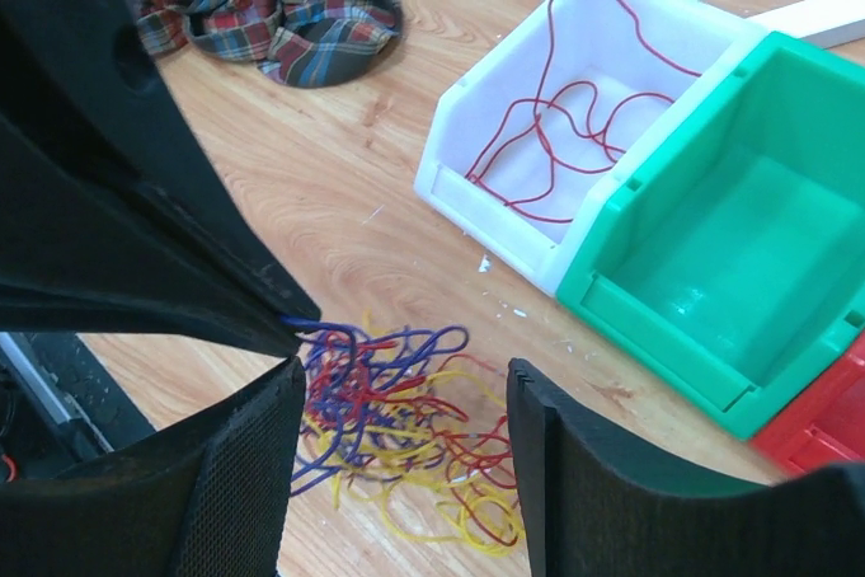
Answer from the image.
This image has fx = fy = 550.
How far am I from the white plastic bin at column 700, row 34, measured at the fingertips?
[1] 29.1 centimeters [2] 54.4 centimeters
[1] 29.1 centimeters
